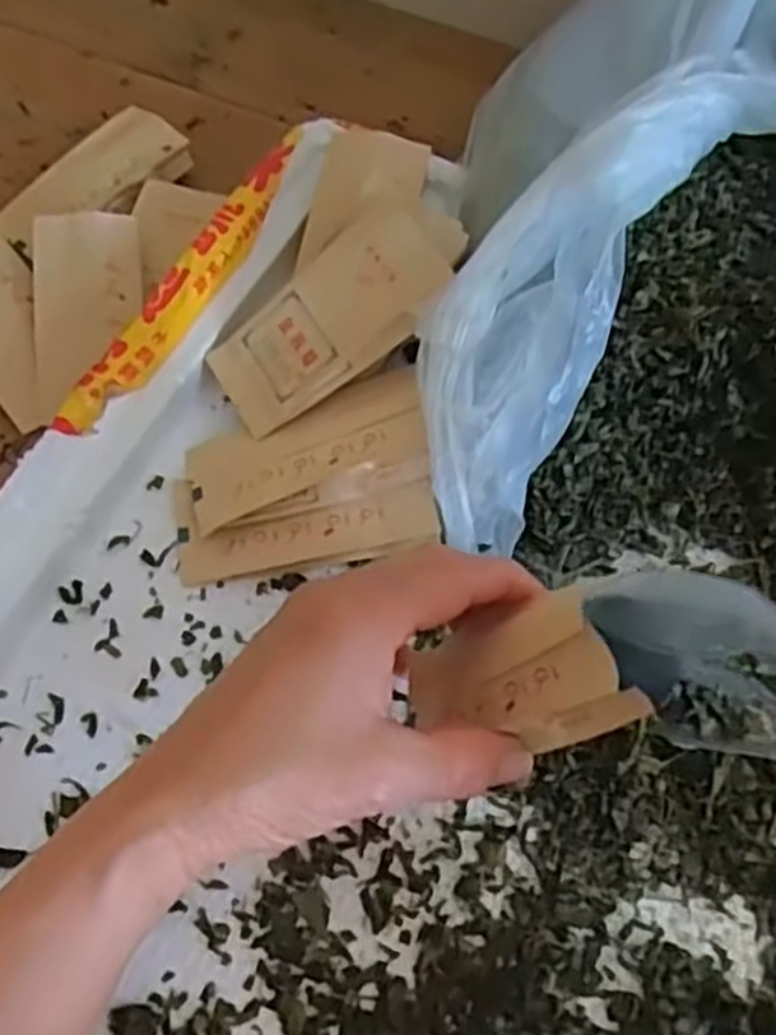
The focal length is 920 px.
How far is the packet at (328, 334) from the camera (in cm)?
40.0
